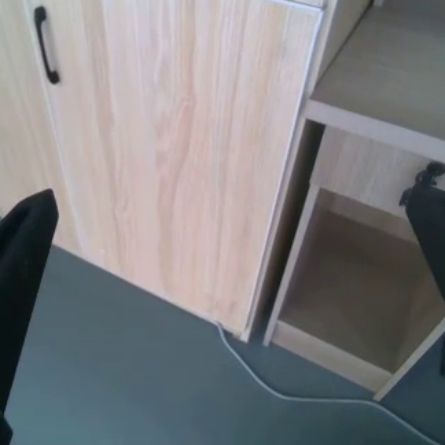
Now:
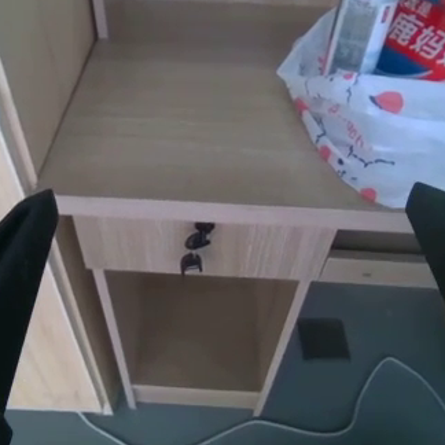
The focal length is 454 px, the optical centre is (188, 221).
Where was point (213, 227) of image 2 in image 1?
[444, 171]
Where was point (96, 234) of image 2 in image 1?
[336, 150]
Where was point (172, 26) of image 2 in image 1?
[443, 10]
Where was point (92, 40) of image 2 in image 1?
[367, 5]
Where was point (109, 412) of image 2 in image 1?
[245, 339]
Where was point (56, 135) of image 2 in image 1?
[332, 65]
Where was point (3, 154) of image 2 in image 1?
[306, 58]
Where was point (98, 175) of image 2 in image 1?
[363, 100]
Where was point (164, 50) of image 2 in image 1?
[432, 26]
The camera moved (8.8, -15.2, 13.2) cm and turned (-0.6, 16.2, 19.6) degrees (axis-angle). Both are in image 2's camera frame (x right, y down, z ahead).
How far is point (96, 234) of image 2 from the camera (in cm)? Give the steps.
Match in image 1: (336, 150)
Lens distortion: small
Without the rotation = (336, 150) rotated by (0.6, -16.2, -19.6) degrees = (174, 126)
Shift in y = 126 − 234 = -108 px
Pixels from centre = 126 − 221 = -95 px
Depth = (focal length × move down − pixels from centre × move ahead) / shift = (454 × (-15.2) − (-95) × 13.2) / (-108) = (-6900.8 − (-1254)) / (-108) = -5646.8 / (-108) = 52.3 cm
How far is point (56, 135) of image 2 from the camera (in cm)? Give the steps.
Match in image 1: (332, 65)
Lens distortion: small
Without the rotation = (332, 65) rotated by (0.6, -16.2, -19.6) degrees = (143, 48)
Shift in x = 143 − 56 = 87 px
Pixels from centre = 143 − 188 = -45 px
Depth = (focal length × move right − pixels from centre × move ahead) / shift = (454 × 8.8 − (-45) × 13.2) / 87 = (3995.2 − (-594)) / 87 = 4589.2 / 87 = 52.7 cm
